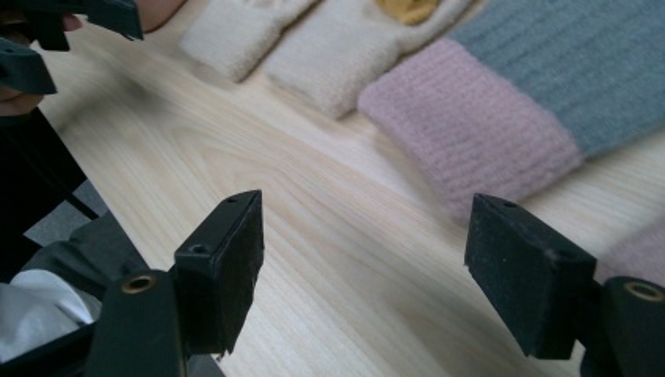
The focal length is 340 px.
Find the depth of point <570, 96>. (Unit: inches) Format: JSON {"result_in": 5.0}
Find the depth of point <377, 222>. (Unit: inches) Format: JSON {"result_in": 5.8}
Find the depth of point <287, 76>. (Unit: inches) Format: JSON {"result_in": 7.8}
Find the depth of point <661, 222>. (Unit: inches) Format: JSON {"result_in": 4.3}
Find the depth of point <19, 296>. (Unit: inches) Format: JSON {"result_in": 12.2}
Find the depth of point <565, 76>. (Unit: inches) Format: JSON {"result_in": 5.2}
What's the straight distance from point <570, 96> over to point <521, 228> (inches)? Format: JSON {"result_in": 3.3}
